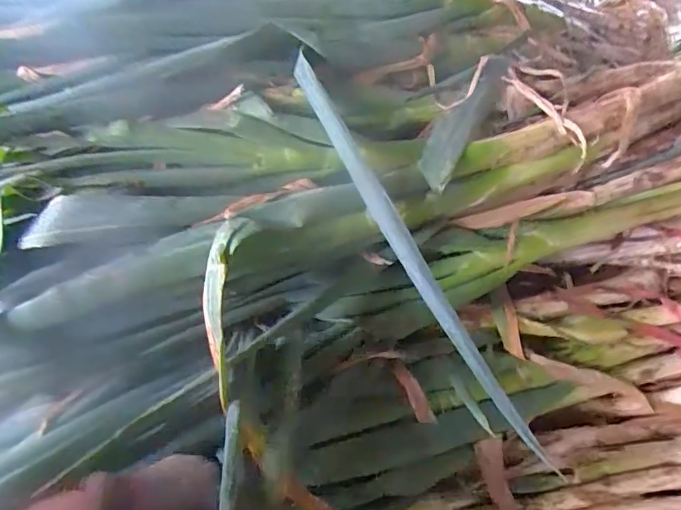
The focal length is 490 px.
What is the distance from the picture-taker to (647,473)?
45.2cm

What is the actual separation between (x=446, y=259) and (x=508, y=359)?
0.393 feet

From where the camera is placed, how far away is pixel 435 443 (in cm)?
45.3

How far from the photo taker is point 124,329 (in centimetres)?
41.3

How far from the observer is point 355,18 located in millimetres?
476

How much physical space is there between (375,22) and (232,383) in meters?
0.36

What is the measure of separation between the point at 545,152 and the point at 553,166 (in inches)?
0.70

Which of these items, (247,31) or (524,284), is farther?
(524,284)

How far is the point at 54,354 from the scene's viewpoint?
40.4cm

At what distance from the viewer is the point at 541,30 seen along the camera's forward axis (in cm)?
56.2

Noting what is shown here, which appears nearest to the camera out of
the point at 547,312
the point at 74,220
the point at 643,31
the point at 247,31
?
the point at 74,220

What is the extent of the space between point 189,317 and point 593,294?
0.39 metres

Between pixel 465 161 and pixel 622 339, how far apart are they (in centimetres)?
24.7

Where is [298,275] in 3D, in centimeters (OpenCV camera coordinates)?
(-3.8, 1.8, 44.0)

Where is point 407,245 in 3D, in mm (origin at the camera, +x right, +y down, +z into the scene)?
(50, -7, 365)

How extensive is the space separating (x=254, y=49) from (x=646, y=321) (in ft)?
1.53

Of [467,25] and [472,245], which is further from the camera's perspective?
[467,25]

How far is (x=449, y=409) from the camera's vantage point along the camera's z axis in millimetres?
464

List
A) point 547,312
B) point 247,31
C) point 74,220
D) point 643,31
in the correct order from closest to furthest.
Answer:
point 74,220 → point 247,31 → point 547,312 → point 643,31

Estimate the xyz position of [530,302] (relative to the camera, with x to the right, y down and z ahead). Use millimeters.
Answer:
(192, 48, 495)

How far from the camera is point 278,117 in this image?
0.44 m

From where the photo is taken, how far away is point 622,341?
0.49m

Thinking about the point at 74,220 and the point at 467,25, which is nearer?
the point at 74,220
